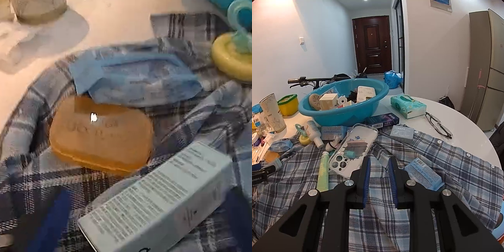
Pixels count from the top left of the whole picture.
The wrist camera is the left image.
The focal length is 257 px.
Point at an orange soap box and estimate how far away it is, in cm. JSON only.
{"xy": [101, 134], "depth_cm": 14.7}
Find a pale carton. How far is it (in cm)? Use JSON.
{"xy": [158, 211], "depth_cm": 10.0}
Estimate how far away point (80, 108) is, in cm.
15.3
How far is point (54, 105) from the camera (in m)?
0.172
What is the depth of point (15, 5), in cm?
23.6
